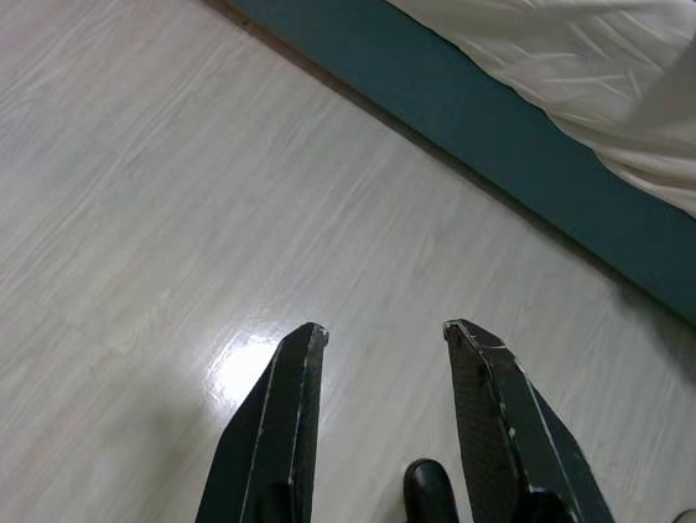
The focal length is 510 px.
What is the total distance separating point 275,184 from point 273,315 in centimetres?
21.5

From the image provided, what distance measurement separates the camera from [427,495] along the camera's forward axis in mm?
712

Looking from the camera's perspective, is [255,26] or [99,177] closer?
[99,177]

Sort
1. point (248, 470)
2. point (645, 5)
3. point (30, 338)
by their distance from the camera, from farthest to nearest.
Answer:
point (30, 338)
point (645, 5)
point (248, 470)

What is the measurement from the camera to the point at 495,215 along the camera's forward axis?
0.902 m

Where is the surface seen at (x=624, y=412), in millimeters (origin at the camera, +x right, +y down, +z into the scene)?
(479, 261, 869)

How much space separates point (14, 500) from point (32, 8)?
0.733 m

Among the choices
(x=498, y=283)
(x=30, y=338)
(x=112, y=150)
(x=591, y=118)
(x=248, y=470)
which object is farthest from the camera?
(x=498, y=283)

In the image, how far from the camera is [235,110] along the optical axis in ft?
2.725

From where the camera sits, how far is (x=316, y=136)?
854 millimetres

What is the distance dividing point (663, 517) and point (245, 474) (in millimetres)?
1016

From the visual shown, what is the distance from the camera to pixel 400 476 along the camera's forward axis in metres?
0.739

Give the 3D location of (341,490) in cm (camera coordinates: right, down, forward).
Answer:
(-1.1, 32.3, 71.4)

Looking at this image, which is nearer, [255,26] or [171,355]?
[171,355]

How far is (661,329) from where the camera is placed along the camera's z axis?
933 millimetres

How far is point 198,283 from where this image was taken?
0.746 metres

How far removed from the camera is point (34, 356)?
673mm

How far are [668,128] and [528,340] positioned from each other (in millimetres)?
413

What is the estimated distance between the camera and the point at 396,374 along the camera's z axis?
0.779 metres

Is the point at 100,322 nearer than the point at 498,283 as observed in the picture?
Yes

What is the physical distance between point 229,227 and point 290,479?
0.736 metres

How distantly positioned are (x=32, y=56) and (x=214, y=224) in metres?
0.392

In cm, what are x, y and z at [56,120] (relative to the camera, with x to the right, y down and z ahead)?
(-44.9, -21.7, 76.0)
